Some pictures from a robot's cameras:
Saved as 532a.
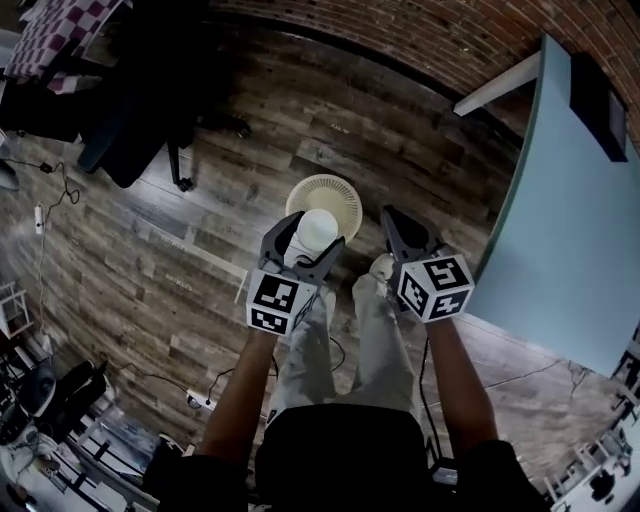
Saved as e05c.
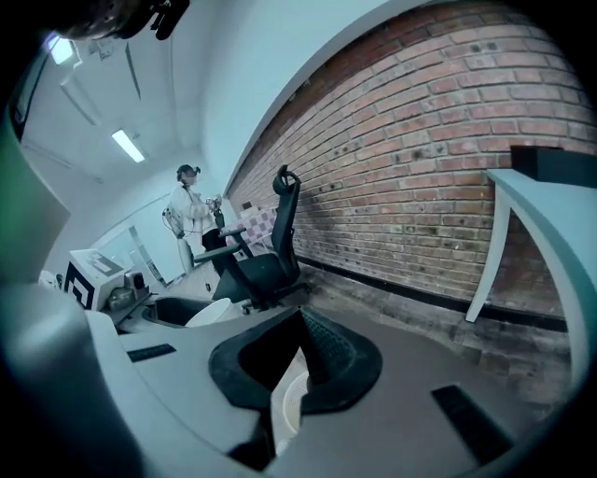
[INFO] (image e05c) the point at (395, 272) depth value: 77.8 centimeters
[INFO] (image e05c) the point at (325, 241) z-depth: 120.1 centimeters
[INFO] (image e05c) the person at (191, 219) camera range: 122.1 centimeters
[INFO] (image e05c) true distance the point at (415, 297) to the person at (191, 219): 199.1 centimeters
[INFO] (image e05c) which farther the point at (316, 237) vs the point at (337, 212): the point at (316, 237)
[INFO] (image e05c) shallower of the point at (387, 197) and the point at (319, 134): the point at (387, 197)
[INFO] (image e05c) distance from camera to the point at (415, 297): 70.9 centimeters
